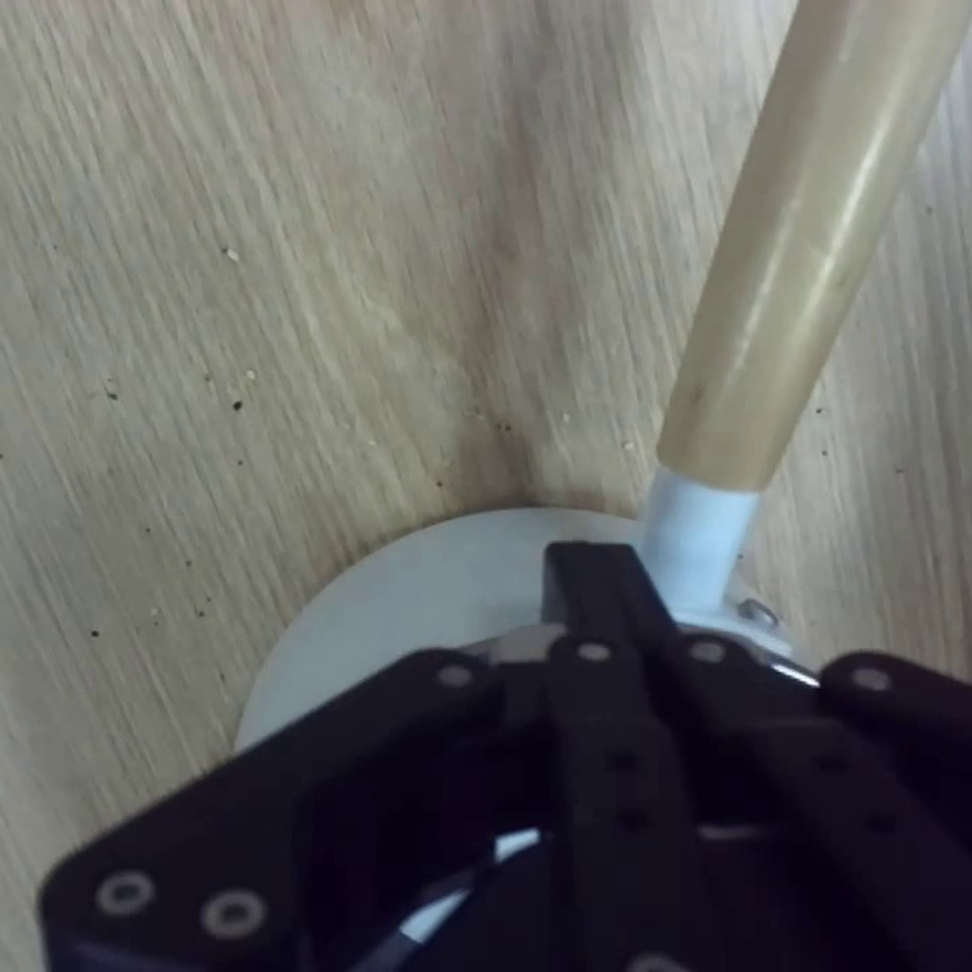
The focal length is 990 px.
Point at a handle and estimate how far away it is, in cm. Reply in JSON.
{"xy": [837, 166], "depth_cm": 14.1}
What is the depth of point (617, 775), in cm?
9.5
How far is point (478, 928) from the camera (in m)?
0.084
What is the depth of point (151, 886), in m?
0.086
